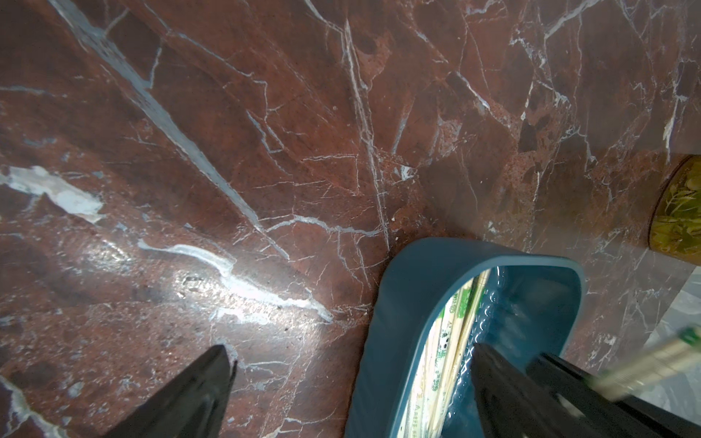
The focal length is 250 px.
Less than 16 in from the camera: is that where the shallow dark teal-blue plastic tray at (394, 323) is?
Yes

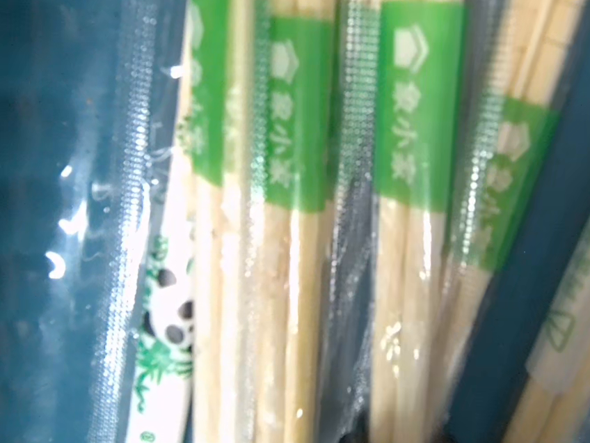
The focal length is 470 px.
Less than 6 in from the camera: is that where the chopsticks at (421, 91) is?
Yes

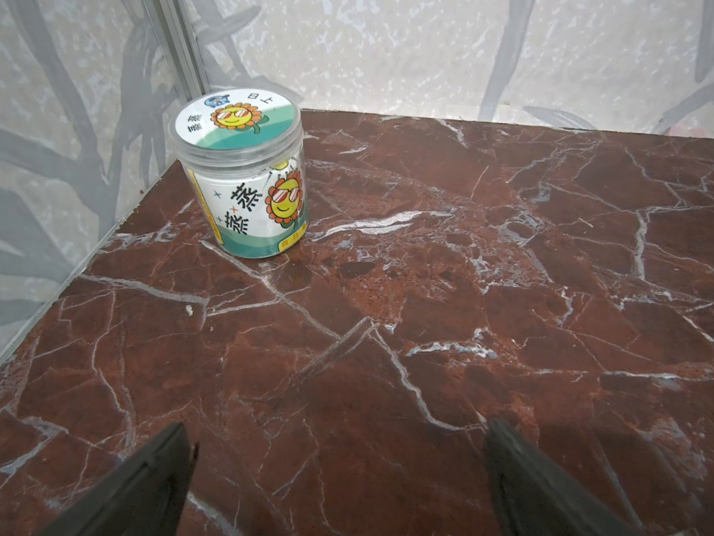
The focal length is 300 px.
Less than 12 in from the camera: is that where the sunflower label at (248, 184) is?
Yes

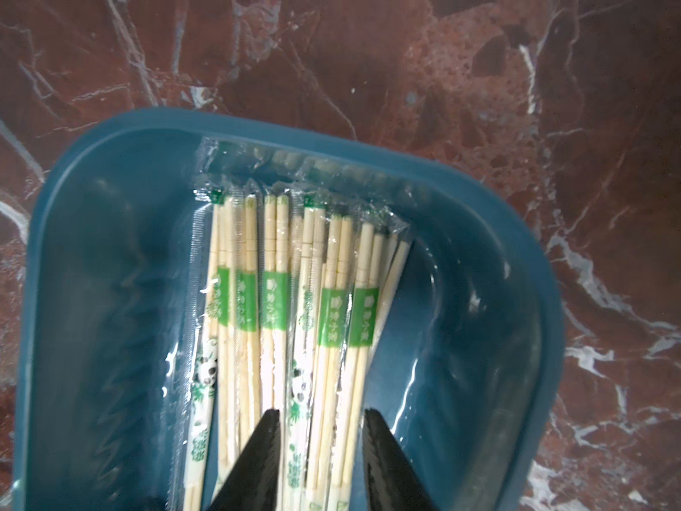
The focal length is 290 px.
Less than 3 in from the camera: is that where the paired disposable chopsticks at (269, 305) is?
No

